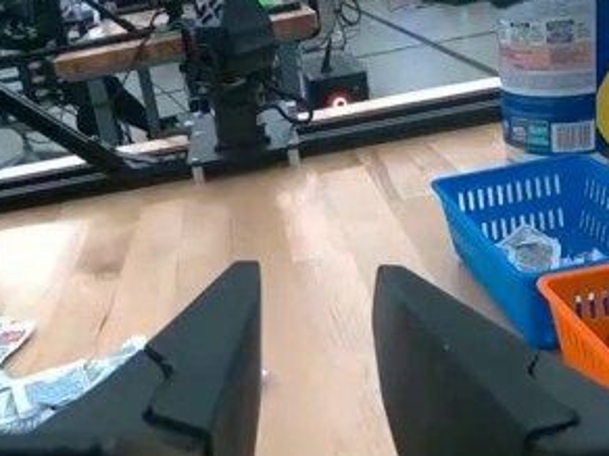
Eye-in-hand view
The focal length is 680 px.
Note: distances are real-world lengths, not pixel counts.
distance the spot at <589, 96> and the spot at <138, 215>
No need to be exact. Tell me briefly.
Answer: Estimated: 42 centimetres.
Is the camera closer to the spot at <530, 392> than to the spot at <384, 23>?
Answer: yes
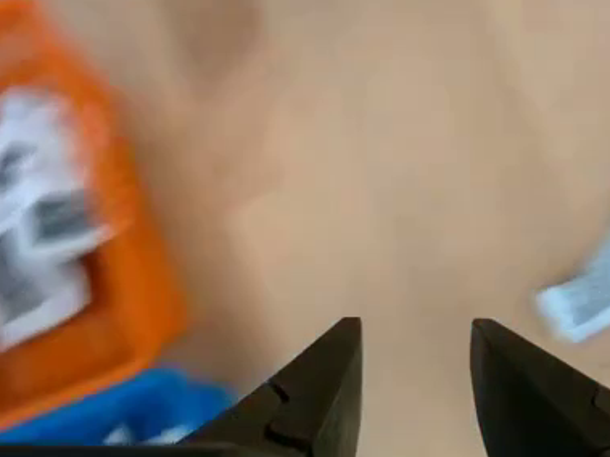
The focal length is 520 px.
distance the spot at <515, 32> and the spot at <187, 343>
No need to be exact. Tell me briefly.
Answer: Estimated: 20 centimetres.
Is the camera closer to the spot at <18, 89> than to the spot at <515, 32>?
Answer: no
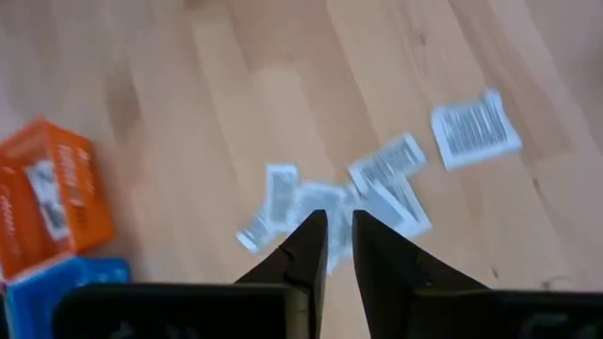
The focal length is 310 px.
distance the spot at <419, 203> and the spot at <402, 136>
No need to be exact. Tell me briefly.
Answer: Estimated: 6 centimetres.
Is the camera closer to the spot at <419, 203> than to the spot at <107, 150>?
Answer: yes
